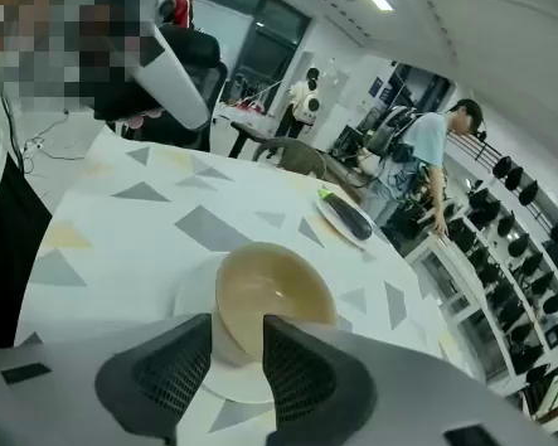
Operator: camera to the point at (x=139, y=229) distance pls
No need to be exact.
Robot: 177mm.
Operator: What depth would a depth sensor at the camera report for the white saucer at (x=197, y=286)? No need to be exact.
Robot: 169mm.
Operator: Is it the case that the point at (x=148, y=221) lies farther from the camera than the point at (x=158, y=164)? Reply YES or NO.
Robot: NO.
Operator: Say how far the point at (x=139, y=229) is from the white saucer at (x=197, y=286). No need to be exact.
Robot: 95mm.
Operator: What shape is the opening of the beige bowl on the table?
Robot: The opening of the bowl is round.
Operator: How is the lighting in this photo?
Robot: Bright indoor lighting
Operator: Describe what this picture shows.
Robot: A gripper is over a table with a patterned cloth, a beige bowl on a white plate and a toy eggplant on another plate, with people standing in the room behind.
